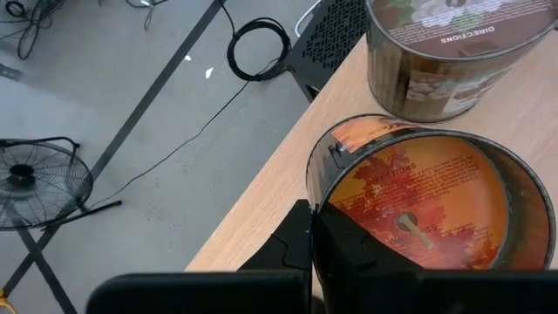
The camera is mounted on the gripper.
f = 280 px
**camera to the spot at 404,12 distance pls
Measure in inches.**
I'd say 4.8 in.

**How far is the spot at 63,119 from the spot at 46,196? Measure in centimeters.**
About 60.7 cm, straight-line.

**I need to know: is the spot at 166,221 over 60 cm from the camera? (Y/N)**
Y

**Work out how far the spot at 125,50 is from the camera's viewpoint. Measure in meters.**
Estimated at 1.598 m.

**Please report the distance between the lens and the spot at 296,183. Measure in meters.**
Around 0.201 m.

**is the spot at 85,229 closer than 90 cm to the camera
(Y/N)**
N

